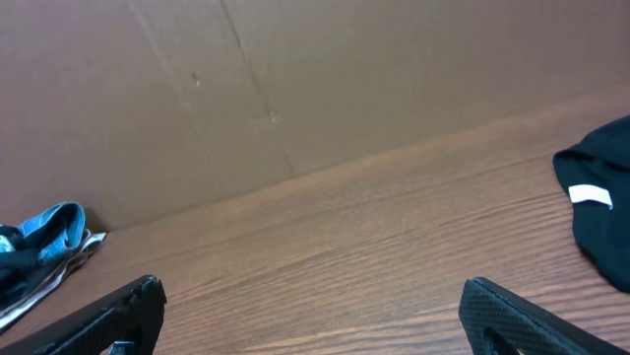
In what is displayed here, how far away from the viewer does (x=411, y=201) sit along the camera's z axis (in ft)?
1.459

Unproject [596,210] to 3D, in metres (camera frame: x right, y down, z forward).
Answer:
(0.279, 0.034, 0.310)

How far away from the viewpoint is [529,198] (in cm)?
37.2

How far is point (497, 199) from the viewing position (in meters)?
0.389

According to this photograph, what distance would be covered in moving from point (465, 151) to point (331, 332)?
1.203ft

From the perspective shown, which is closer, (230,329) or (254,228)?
(230,329)

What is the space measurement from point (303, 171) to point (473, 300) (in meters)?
0.561

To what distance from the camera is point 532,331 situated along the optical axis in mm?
66

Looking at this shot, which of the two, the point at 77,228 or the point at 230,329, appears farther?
the point at 77,228

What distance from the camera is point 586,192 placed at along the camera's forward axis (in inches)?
13.10

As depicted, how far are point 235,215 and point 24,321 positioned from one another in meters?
0.367

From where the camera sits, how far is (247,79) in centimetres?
56.7

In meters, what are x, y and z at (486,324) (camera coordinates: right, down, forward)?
(0.045, 0.039, 0.082)

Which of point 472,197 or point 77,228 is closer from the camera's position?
point 472,197

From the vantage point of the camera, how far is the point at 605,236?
0.280m

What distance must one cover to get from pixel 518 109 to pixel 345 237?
0.417 m

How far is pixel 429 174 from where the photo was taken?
1.617ft

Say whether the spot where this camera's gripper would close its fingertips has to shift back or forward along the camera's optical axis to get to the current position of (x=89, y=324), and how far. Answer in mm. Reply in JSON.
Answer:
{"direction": "back", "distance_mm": 31}

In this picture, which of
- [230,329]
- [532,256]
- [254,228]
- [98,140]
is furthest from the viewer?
[98,140]

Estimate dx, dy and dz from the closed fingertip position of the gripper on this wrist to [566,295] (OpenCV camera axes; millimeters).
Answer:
(209, 63, 164)

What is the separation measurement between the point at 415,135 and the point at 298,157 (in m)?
0.228

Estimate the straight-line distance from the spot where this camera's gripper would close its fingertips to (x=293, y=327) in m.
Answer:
0.257

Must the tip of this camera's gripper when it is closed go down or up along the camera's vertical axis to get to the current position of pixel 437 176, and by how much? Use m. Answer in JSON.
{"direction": "up", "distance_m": 0.035}

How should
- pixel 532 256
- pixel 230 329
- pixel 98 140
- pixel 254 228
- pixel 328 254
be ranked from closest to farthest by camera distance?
pixel 532 256, pixel 230 329, pixel 328 254, pixel 254 228, pixel 98 140

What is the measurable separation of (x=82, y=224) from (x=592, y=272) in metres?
0.822

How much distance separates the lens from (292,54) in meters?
0.546

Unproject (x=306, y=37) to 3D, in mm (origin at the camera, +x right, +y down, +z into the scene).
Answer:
(-9, -231, 534)
